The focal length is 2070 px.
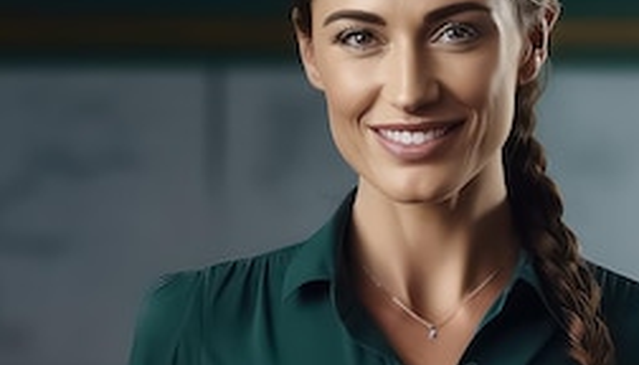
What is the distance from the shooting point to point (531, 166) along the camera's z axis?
5.19 feet

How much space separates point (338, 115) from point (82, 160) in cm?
531

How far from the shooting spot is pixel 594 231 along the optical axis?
6540 millimetres

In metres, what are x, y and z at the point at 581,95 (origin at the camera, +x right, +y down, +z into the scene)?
(0.84, -0.28, 6.58)

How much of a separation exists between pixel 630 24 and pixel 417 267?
17.1 feet

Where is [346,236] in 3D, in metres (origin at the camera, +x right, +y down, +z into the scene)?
(0.02, 0.04, 1.52)

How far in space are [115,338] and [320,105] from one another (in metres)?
1.00

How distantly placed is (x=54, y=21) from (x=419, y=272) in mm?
5284

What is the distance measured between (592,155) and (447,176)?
5.23m

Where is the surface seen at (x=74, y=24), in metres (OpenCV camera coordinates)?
(-0.78, -0.51, 6.67)

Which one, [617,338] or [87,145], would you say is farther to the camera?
[87,145]

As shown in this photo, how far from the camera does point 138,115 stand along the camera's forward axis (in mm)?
6655

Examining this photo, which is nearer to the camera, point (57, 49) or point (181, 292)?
point (181, 292)

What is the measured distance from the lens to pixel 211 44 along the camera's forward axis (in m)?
6.66

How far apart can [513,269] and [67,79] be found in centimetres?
527

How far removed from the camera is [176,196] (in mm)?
6643

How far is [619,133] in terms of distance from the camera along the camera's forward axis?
6575mm

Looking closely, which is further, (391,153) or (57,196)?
(57,196)

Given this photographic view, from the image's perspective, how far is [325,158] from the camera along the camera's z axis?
6.58 m

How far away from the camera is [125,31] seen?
263 inches

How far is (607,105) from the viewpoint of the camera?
6.57 meters
